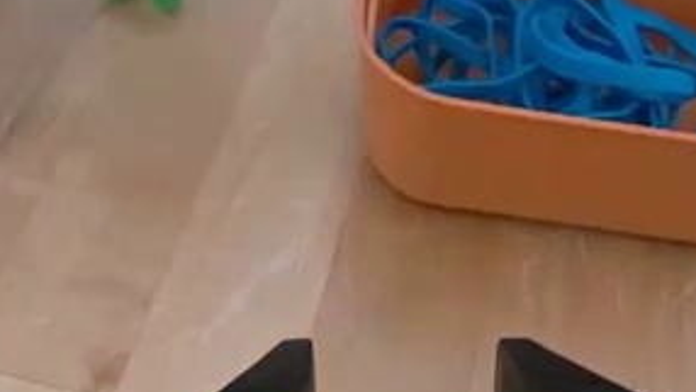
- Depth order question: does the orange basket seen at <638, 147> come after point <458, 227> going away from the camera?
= No.
